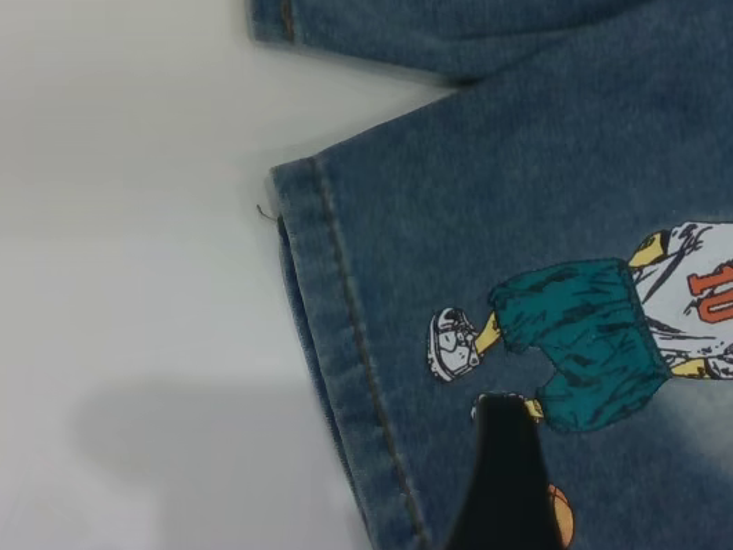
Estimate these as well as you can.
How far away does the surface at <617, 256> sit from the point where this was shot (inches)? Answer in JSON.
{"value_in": 11.9}
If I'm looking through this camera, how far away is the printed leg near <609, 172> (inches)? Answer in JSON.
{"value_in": 12.0}
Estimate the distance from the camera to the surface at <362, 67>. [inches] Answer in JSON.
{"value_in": 12.2}
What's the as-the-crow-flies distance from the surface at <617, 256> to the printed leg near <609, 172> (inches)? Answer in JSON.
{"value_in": 1.2}
